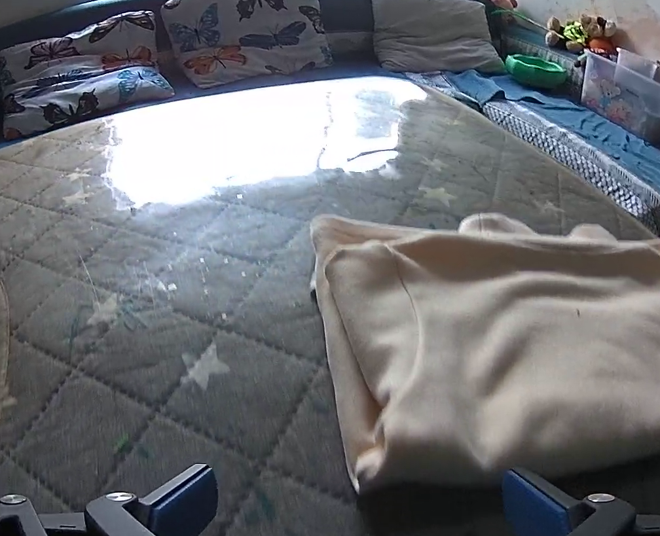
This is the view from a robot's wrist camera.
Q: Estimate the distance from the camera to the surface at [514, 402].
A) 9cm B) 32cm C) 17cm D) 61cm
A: C)
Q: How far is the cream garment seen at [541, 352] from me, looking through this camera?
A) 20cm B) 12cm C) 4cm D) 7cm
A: A)
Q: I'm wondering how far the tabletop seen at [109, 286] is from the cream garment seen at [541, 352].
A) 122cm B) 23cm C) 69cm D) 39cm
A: B)
